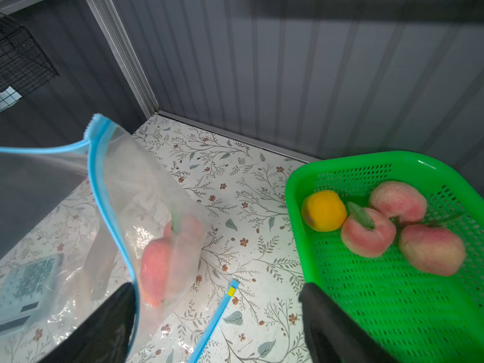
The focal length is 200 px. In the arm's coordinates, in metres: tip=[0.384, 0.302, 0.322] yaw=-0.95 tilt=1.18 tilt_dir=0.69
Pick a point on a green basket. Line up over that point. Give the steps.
Green basket: pixel (348, 163)
Where the gripper would land: (252, 344)
Error right in the image ≈ 0.195 m
Error up in the image ≈ 0.232 m
Image right, in the arm's axes = (cos(yaw), sin(yaw)) = (cos(-0.95), sin(-0.95)) = (0.582, -0.813)
Image up, in the arm's axes = (-sin(yaw), cos(yaw)) = (0.813, 0.582)
Move = error right × image right + error up × image up = 0.195 × (0.582, -0.813) + 0.232 × (0.813, 0.582) = (0.302, -0.024) m
Goal = tip + move = (0.384, 0.302) + (0.302, -0.024) = (0.686, 0.278) m
Distance to move = √(0.302² + (-0.024)²) = 0.303 m
Already lined up (within 0.02 m)? 0.303 ≥ 0.02, so no
